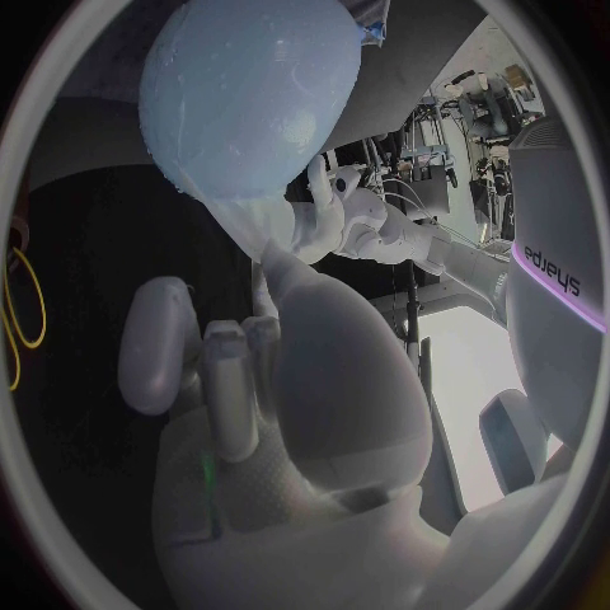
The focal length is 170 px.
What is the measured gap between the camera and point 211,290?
691 millimetres

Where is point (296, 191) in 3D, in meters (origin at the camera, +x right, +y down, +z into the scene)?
(-0.052, -1.286, 2.214)

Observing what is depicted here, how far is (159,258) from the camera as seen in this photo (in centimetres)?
46.0

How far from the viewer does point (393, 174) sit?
617mm

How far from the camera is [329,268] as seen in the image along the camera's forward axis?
10.034 feet

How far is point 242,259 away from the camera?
3.001 feet

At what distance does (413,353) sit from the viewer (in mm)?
538

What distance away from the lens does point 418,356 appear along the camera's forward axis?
0.529m

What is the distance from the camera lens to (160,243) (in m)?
0.464

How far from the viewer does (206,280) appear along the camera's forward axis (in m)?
0.665
